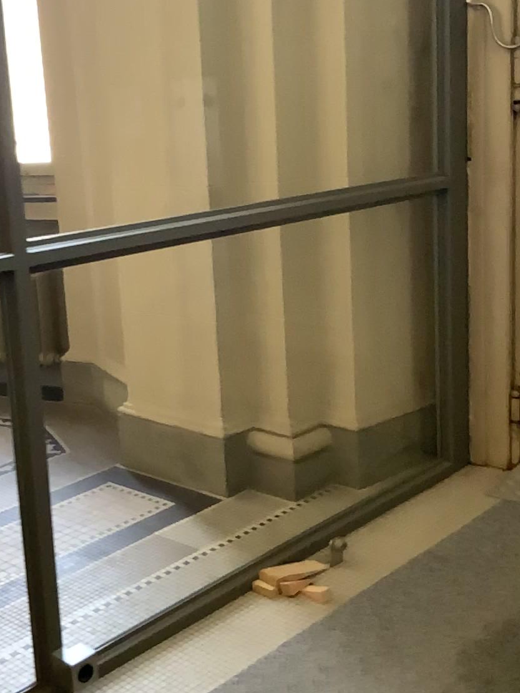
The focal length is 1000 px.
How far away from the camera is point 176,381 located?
3.94m

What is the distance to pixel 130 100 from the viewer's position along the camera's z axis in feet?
12.6

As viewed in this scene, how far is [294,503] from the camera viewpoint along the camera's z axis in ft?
12.2

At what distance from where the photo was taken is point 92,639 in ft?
8.84

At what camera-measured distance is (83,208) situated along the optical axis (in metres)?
4.76

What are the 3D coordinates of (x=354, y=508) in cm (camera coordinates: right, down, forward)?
(34, 58, 363)

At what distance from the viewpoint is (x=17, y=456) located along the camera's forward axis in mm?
2383

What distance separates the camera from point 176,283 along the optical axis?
382cm

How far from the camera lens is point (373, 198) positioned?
345 centimetres

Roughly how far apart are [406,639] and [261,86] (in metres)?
1.94

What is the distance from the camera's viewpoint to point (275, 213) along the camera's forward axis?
9.81 ft

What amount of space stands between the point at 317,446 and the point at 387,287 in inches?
26.7

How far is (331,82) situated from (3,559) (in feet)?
6.70

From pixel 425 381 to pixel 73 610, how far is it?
1826 millimetres

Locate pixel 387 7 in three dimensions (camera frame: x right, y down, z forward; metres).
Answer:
(0.46, -1.24, 3.63)

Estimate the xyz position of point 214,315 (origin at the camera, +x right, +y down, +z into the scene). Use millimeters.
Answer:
(-170, -114, 3735)
